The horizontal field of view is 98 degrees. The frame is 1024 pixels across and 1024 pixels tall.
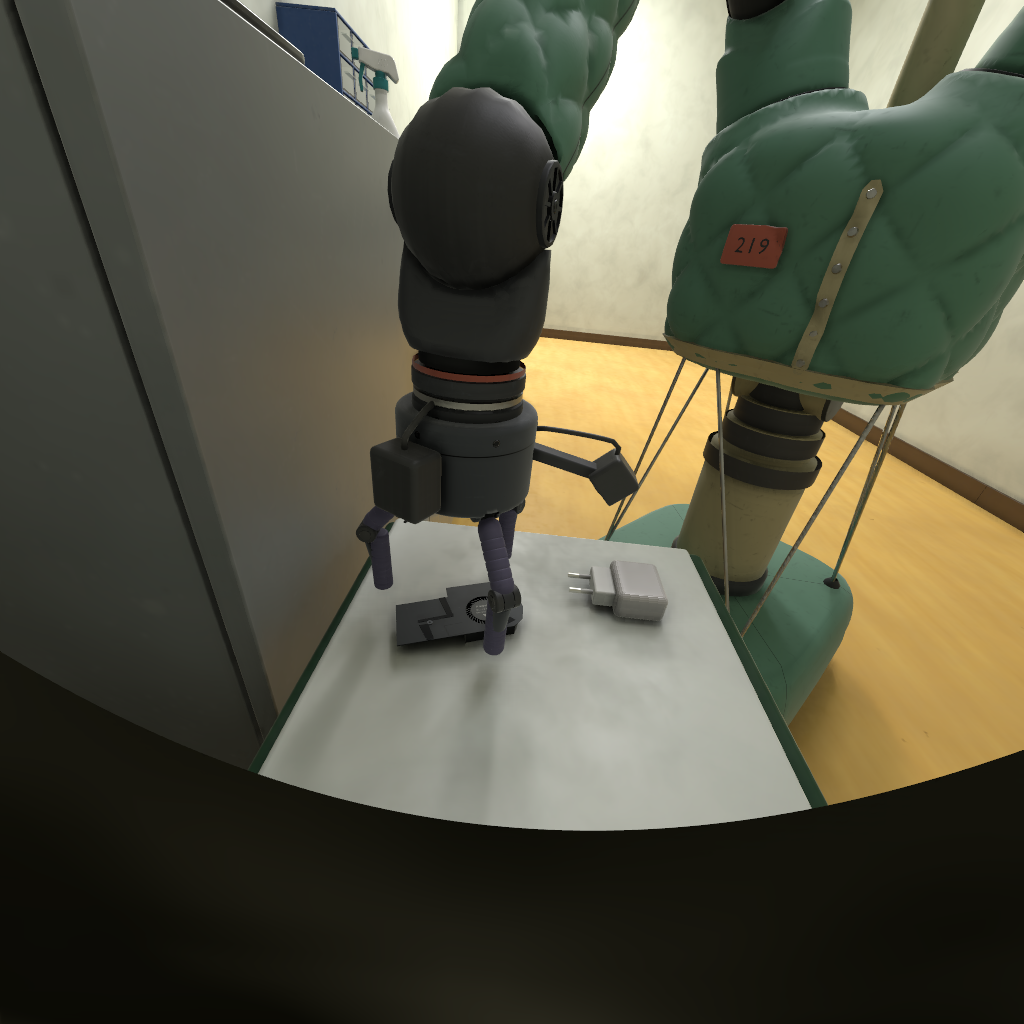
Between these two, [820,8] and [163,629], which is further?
[820,8]

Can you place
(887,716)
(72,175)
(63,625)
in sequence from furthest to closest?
(887,716), (63,625), (72,175)

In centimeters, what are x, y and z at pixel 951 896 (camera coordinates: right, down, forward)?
(1.7, 1.5, 1.7)

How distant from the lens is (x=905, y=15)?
7.763ft

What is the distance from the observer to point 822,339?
0.495 metres

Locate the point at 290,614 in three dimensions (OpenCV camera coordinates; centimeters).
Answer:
(-16.2, 7.5, 32.3)

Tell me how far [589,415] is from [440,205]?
84.18 inches

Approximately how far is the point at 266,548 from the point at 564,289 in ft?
13.801

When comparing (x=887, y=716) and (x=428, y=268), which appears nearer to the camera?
(x=428, y=268)

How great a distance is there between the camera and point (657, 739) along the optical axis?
0.872ft

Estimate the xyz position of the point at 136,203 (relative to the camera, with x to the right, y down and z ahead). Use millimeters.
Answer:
(-142, -117, 167)

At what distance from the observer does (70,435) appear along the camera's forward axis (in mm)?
212

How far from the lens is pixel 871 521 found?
1.520m

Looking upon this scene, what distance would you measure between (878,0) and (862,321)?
3.939m

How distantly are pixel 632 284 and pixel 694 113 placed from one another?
117.3 centimetres

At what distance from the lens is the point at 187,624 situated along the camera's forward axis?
0.901 ft

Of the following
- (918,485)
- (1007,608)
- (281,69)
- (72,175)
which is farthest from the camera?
(918,485)

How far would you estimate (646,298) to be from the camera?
12.876ft

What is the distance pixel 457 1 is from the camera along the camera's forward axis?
305.0 centimetres

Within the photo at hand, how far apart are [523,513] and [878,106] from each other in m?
3.273

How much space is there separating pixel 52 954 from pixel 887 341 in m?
0.628

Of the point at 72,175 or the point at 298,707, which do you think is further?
the point at 298,707

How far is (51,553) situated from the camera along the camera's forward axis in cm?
25.1
